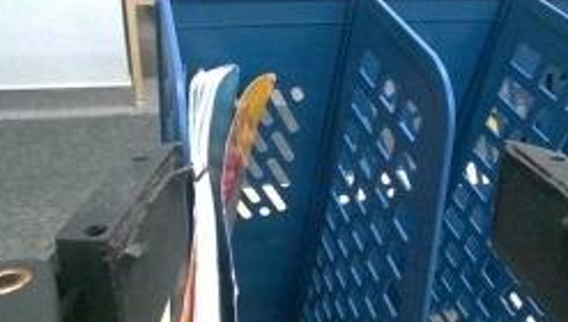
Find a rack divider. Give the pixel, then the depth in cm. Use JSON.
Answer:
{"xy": [398, 157], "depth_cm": 19.1}

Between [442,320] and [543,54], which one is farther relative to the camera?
[442,320]

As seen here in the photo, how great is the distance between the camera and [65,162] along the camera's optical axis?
1.412 m

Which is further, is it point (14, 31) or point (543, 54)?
point (14, 31)

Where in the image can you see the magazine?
(215, 251)

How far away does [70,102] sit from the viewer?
61.96 inches

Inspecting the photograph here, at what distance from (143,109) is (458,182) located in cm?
146.3

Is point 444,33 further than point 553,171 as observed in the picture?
Yes

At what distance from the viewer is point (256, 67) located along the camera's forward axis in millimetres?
223

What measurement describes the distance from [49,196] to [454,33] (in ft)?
4.218

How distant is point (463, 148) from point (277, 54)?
0.127m

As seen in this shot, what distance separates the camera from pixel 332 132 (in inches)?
9.91

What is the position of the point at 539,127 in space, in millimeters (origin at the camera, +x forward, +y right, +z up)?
(230, 119, 16)

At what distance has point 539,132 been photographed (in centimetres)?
22.8

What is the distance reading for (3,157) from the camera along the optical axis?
140.5cm

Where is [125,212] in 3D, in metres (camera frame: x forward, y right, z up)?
(0.074, -0.023, -0.008)

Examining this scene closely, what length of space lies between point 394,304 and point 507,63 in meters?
0.128

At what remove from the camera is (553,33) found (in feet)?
0.696

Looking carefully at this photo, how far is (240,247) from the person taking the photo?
0.986ft
